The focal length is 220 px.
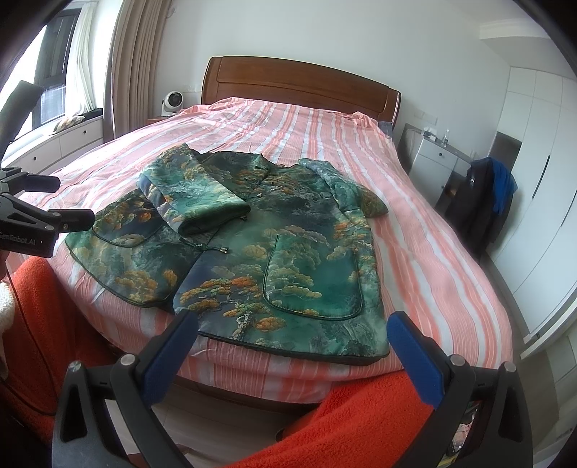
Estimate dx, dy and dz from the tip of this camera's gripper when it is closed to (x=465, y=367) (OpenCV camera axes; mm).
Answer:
(63, 8, -75)

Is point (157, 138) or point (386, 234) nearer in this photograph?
point (386, 234)

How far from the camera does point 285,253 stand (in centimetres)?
32.8

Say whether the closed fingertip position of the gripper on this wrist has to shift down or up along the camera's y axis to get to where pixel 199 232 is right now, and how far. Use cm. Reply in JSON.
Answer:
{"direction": "up", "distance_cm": 6.0}

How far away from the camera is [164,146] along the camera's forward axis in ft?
2.309

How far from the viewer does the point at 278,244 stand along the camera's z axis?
341 mm

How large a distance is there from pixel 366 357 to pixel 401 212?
501mm

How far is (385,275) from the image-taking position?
373mm

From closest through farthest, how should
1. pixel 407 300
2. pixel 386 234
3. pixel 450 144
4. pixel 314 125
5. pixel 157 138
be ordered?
pixel 407 300, pixel 386 234, pixel 157 138, pixel 314 125, pixel 450 144

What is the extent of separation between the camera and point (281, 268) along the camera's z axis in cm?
30.6

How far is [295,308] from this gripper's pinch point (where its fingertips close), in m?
0.139

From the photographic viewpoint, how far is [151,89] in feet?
4.919

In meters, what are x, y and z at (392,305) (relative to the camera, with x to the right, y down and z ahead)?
(0.159, 0.092, 0.316)

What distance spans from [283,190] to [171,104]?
6.550 feet

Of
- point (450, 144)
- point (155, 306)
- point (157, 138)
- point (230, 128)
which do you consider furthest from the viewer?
point (450, 144)

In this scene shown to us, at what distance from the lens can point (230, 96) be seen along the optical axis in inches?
62.56

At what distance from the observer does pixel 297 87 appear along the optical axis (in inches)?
59.81

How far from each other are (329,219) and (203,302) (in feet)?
0.926

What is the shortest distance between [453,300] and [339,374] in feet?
0.925

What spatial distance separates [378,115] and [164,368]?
2079 millimetres

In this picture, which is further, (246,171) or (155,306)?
(246,171)

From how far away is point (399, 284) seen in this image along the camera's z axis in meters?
0.359

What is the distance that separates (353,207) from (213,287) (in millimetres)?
330

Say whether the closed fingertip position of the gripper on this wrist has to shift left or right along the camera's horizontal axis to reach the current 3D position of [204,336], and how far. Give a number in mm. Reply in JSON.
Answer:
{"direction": "left", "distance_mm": 99}

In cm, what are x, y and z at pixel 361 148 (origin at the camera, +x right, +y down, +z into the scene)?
(45.3, -63.9, 129.4)

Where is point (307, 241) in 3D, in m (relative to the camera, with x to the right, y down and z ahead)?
(0.026, -0.009, 0.357)

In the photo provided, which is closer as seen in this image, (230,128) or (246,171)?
(246,171)
